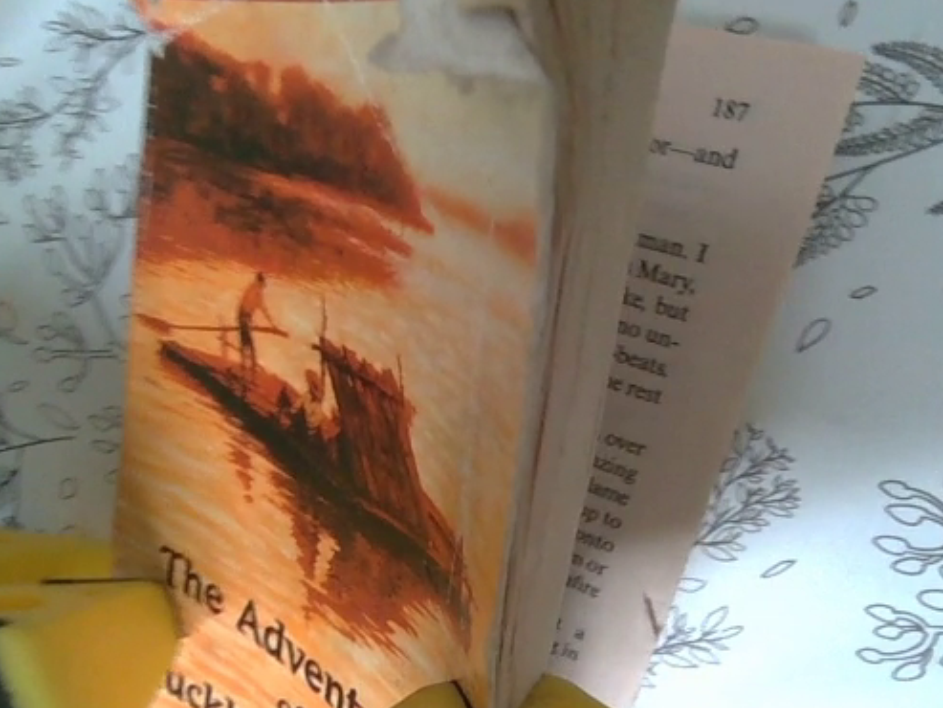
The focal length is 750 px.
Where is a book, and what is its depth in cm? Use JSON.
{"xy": [410, 418], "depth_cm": 10.5}
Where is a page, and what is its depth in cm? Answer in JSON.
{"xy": [750, 115], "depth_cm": 10.9}
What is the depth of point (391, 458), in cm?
10.8
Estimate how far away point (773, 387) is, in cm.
11.7
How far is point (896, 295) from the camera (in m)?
0.11
